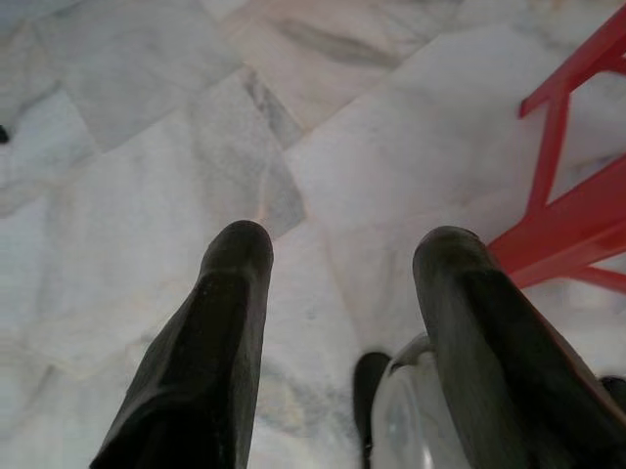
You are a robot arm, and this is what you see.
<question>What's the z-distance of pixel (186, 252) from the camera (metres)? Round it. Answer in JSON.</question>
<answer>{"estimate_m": 0.67}</answer>
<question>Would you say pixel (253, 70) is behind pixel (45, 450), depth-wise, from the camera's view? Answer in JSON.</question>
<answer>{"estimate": true}</answer>
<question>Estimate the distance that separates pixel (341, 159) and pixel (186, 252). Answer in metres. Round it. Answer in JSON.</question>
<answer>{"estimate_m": 0.31}</answer>
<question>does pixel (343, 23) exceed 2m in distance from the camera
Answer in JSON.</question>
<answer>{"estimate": false}</answer>
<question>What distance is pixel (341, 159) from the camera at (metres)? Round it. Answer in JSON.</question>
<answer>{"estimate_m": 0.70}</answer>
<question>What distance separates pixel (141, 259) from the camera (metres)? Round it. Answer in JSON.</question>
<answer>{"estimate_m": 0.68}</answer>
